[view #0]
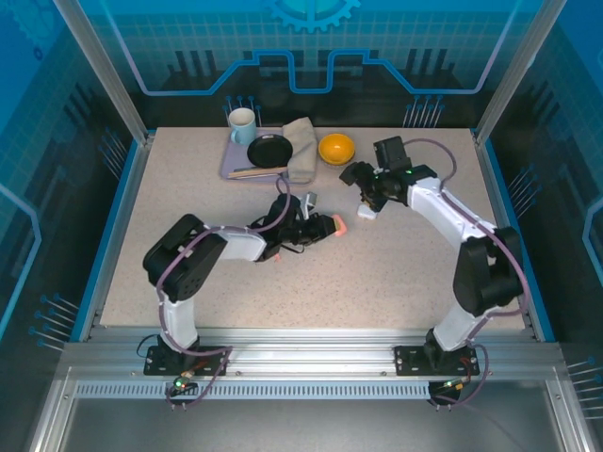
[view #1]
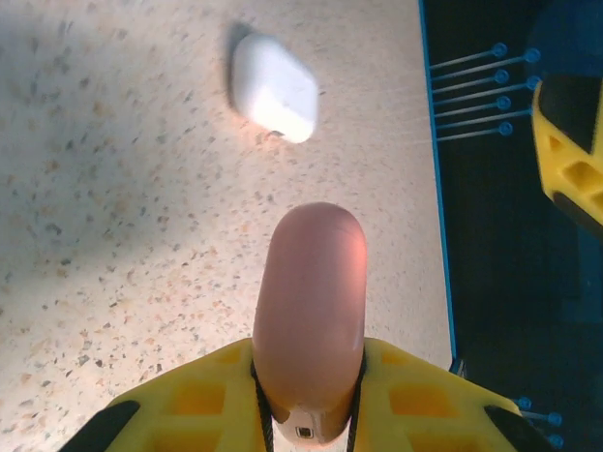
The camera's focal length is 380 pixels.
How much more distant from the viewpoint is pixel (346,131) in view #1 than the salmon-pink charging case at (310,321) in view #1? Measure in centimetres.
22.8 cm.
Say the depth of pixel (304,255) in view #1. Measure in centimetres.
6.9 cm.
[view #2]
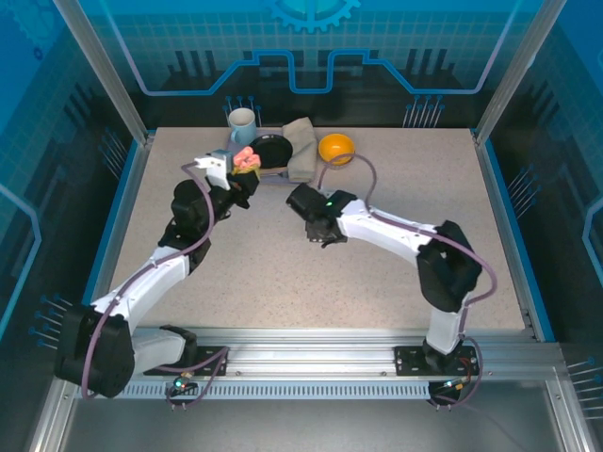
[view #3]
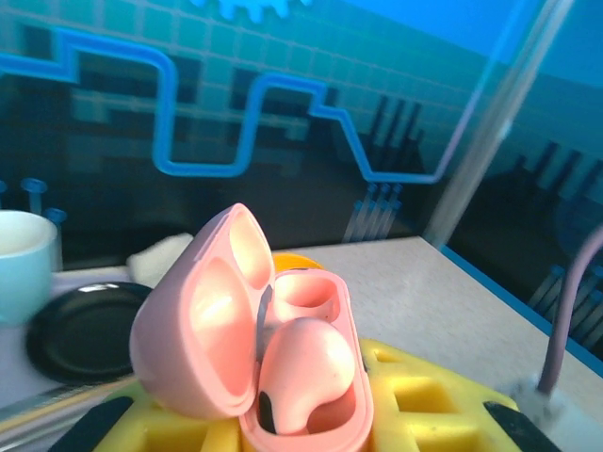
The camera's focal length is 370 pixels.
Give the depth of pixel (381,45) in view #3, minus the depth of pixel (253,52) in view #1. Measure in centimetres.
38.2 cm.
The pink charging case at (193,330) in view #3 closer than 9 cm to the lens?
Yes.
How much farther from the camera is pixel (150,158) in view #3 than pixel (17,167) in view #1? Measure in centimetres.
36.1 cm.
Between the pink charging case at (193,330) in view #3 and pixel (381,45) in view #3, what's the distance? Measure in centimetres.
59.6 cm.
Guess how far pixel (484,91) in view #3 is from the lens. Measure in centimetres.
73.5 cm.
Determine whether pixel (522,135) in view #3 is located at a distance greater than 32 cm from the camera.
Yes.
